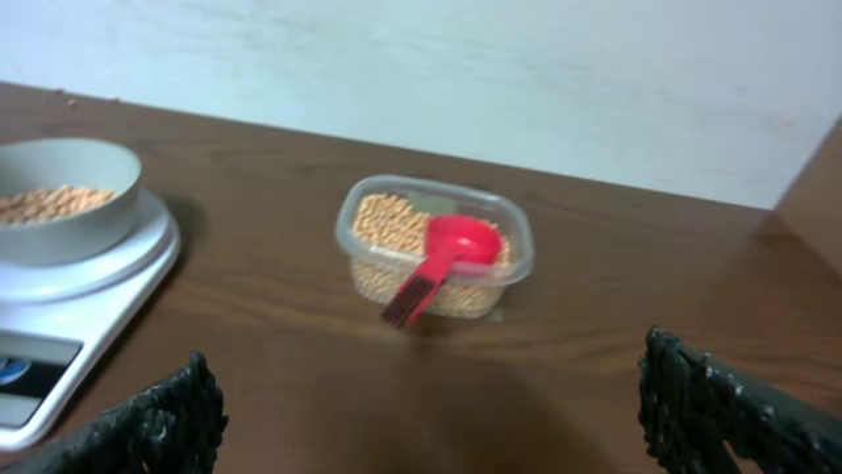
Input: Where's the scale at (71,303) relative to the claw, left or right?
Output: left
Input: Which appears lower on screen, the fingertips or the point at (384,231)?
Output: the fingertips
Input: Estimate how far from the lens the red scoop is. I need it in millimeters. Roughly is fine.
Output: 377
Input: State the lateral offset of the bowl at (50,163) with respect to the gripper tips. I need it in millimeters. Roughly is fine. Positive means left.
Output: 297
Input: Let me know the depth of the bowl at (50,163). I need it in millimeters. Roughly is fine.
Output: 340
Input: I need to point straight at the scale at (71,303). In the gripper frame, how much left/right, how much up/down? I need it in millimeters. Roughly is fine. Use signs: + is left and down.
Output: [240, 94]
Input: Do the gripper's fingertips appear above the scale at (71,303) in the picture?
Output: no
